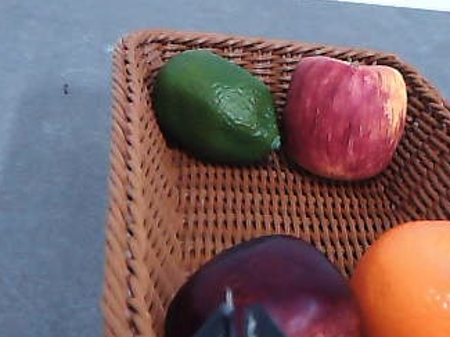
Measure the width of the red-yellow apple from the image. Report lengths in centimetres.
That'd be about 6.8 cm.
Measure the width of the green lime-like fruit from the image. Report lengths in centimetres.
That'd be about 5.7 cm.
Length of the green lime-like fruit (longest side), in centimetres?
About 8.1 cm.
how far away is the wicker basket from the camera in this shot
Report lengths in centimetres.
The camera is 33.9 cm from the wicker basket.
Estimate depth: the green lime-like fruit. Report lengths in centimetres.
Depth: 34.8 cm.
